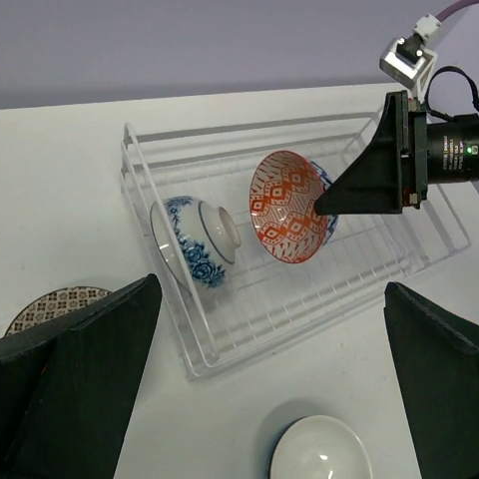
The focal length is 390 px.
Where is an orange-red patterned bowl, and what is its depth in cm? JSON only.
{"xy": [286, 185], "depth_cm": 41.0}
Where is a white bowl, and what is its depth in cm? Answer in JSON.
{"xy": [318, 448], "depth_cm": 44.2}
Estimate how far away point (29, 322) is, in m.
0.35
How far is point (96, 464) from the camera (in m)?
0.10
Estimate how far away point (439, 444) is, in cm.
9.4
